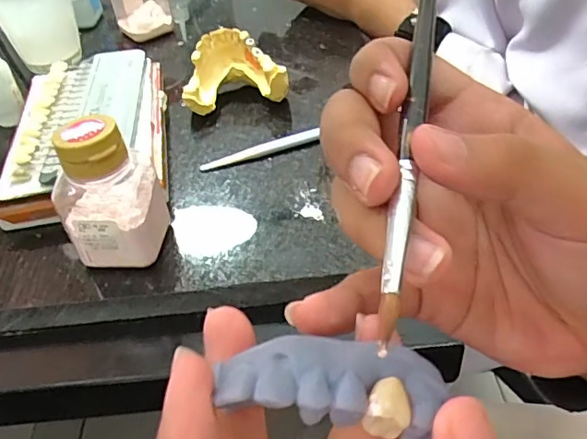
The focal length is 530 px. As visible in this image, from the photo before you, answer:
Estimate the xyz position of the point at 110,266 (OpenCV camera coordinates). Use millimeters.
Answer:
(-92, 24, 268)

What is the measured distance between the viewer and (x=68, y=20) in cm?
42.3

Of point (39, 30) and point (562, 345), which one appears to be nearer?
point (562, 345)

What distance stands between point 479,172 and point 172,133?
0.870 feet

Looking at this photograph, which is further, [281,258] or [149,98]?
[149,98]

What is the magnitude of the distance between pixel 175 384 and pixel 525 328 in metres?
0.12

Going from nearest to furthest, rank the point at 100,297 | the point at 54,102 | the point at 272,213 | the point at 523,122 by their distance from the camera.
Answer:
1. the point at 523,122
2. the point at 100,297
3. the point at 272,213
4. the point at 54,102

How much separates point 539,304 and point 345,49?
1.044ft

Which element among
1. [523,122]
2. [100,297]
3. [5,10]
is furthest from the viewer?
[5,10]

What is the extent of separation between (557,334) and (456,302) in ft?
0.12

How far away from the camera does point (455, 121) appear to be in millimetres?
163

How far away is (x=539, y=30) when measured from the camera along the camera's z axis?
37.1 cm

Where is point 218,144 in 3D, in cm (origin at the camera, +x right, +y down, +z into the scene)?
(-4.9, -4.9, 34.5)

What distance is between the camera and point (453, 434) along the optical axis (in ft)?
0.34

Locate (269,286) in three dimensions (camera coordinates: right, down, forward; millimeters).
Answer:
(-12, 33, 261)

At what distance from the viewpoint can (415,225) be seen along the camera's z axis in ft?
0.41

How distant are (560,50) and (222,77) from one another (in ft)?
0.77

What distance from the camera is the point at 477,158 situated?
0.422ft

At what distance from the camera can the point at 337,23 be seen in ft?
1.52

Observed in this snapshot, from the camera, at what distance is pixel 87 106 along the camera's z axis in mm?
339

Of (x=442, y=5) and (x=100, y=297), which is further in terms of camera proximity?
(x=442, y=5)

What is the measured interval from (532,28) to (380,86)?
0.29 meters

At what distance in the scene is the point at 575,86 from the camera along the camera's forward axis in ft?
1.16
